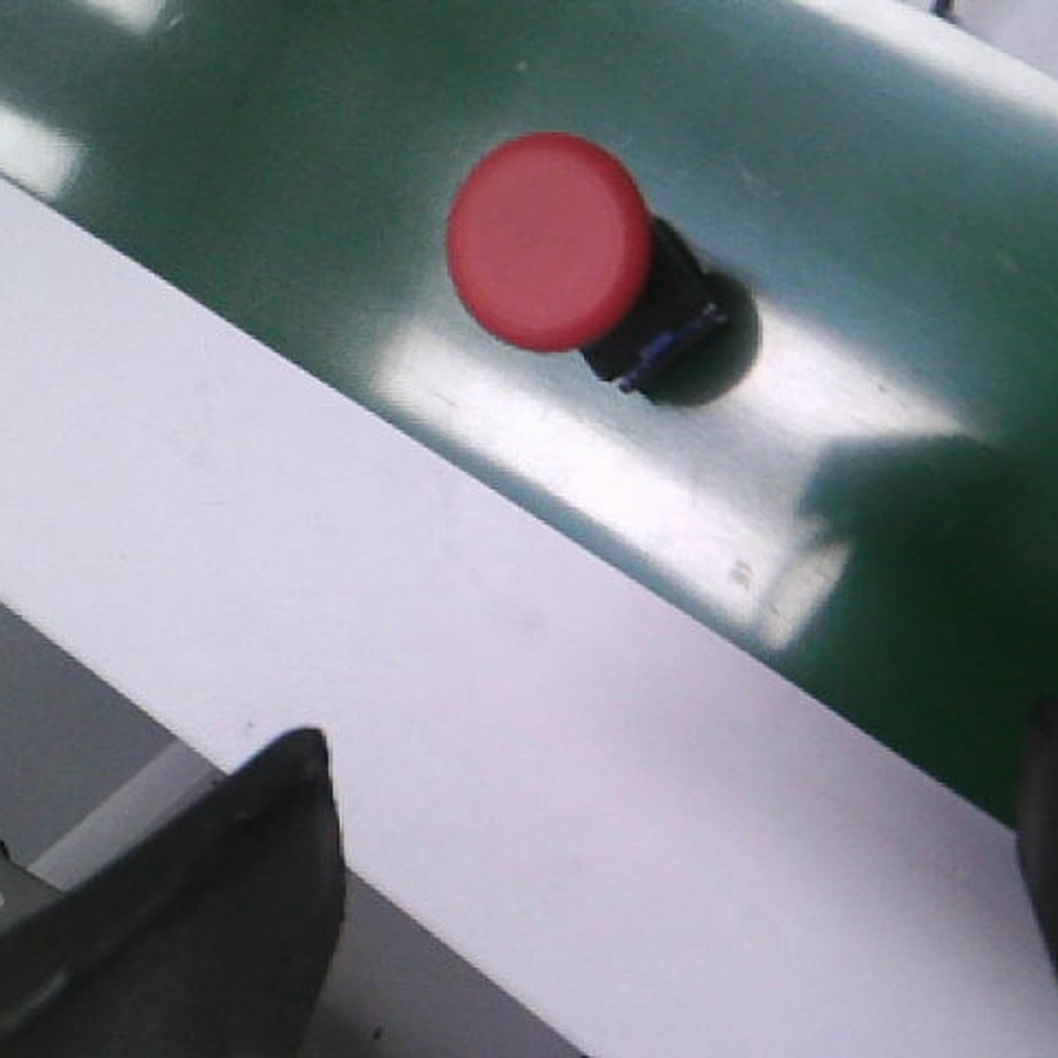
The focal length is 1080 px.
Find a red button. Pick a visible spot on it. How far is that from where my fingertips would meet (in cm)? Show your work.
Where the fingertips would meet: pixel (696, 801), depth ~ 11.7 cm
Red button: pixel (549, 221), depth ~ 18.5 cm
Ahead = object depth - fingertip depth = 18.5 - 11.7 = 6.8 cm
Right of the fingertips ~ -2.3 cm
Down from the fingertips ~ -8.0 cm
Total distance = sqrt(ahead**2 + right**2 + down**2) = sqrt(6.8**2 + (-2.3)**2 + (-8.0)**2) = 10.7 cm
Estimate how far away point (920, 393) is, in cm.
25.0
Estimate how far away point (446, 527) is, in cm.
35.2
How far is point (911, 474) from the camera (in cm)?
25.1
